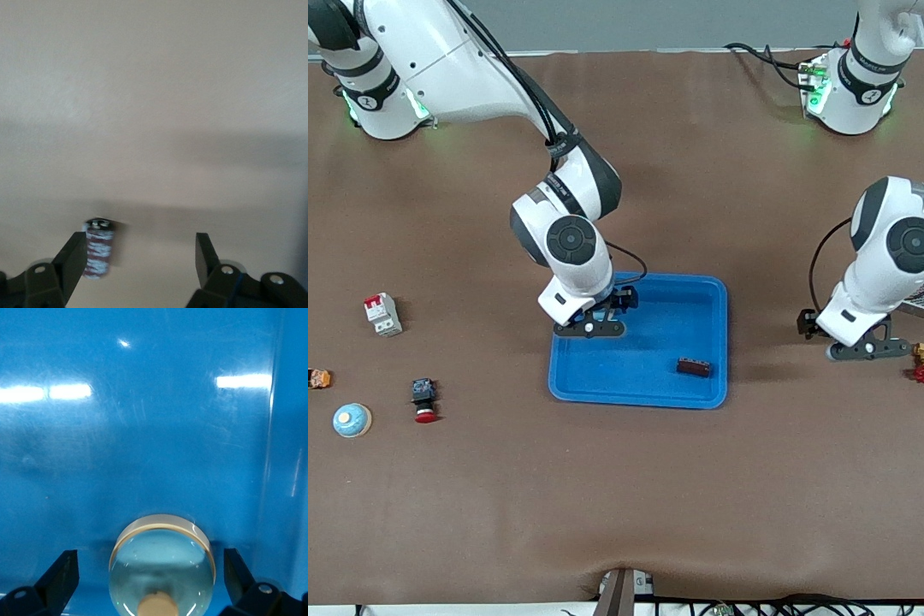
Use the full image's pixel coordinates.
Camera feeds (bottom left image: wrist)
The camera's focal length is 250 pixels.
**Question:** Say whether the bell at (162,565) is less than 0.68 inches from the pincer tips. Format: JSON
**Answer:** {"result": false}

